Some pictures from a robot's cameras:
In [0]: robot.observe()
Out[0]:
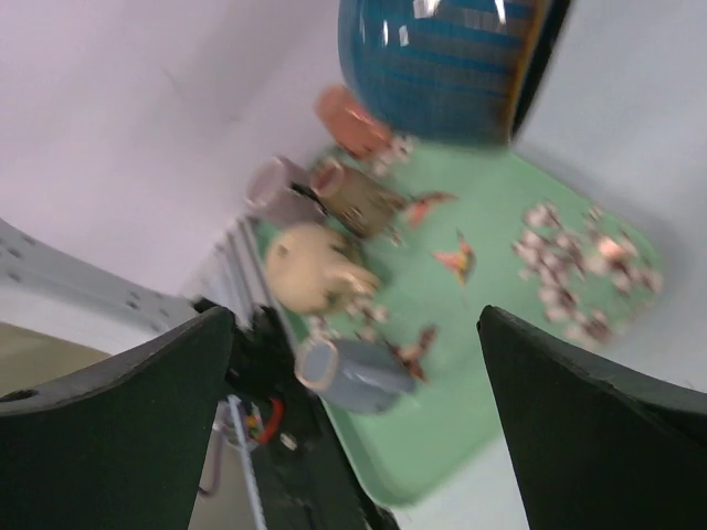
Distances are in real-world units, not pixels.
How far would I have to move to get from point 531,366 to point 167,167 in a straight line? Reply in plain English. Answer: Roughly 637 mm.
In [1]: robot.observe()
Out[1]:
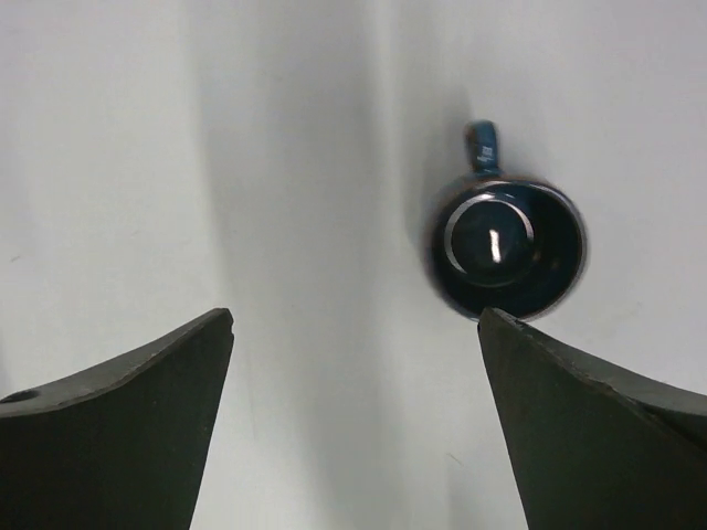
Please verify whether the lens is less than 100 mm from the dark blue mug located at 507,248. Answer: No
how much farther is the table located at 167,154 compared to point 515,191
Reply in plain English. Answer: 61 mm, approximately.
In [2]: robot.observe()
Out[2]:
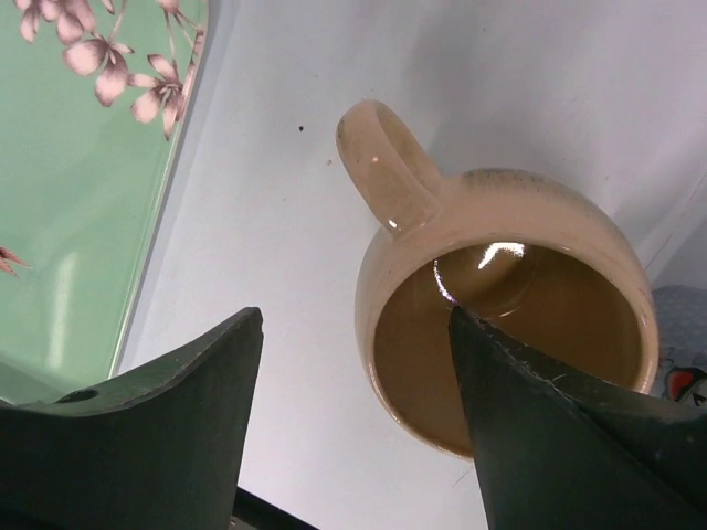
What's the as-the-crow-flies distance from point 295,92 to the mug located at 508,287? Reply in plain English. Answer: It's about 135 mm.
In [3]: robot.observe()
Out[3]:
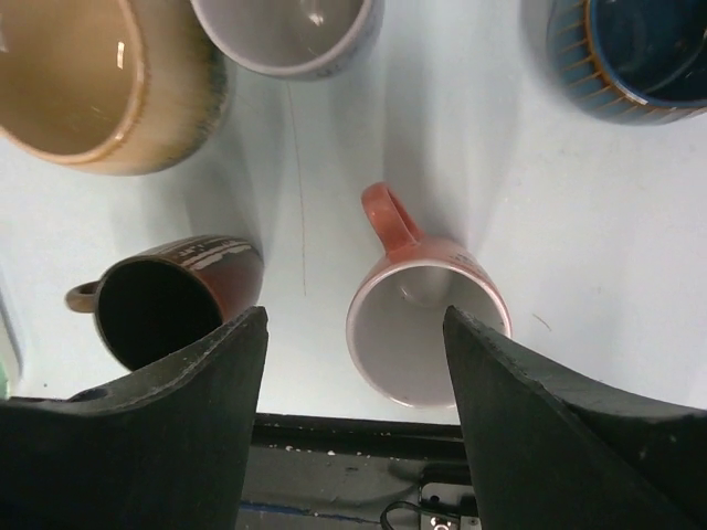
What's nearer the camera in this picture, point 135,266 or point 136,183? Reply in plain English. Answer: Point 135,266, it seems.
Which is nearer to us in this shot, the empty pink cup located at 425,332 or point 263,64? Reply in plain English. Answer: It looks like point 263,64 is nearer.
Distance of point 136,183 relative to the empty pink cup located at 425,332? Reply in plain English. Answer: It's about 202 mm.
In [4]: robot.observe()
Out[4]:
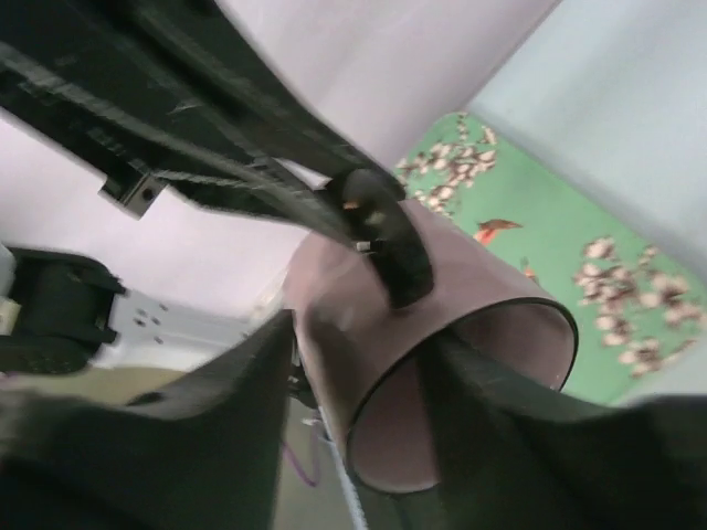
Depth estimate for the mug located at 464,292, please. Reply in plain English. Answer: I'd estimate 123 mm.
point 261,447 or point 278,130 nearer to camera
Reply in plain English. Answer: The nearer one is point 261,447.
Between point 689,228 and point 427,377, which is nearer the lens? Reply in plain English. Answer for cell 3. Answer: Point 427,377 is in front.
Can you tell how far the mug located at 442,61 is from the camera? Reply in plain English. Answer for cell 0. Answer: Depth: 130 mm.
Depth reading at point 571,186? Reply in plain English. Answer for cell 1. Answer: Roughly 258 mm.
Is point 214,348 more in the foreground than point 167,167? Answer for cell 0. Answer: Yes
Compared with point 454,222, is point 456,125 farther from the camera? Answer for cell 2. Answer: Yes
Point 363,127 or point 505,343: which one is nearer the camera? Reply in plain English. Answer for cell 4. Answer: Point 505,343 is the nearer one.
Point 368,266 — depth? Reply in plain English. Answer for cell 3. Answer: About 266 mm.
